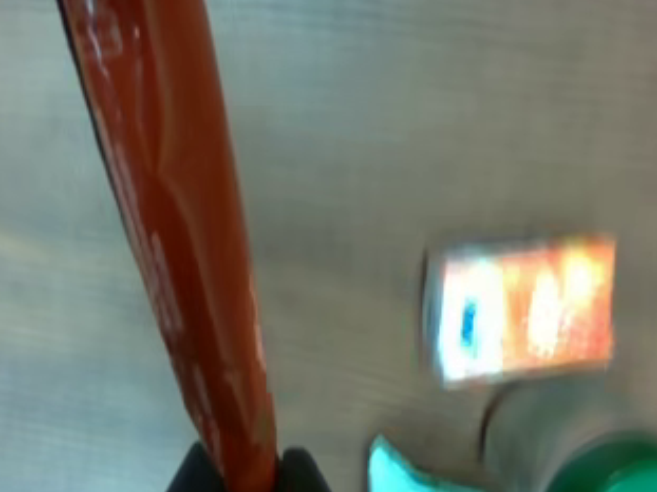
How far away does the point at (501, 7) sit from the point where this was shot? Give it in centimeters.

28.6

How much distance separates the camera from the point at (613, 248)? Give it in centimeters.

29.5

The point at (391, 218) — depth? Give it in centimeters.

30.1

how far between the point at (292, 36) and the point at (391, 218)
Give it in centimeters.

8.7

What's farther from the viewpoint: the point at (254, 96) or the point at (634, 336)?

point at (634, 336)

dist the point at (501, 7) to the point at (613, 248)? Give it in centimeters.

10.9

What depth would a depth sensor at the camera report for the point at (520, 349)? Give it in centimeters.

29.5

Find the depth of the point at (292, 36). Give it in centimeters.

27.4

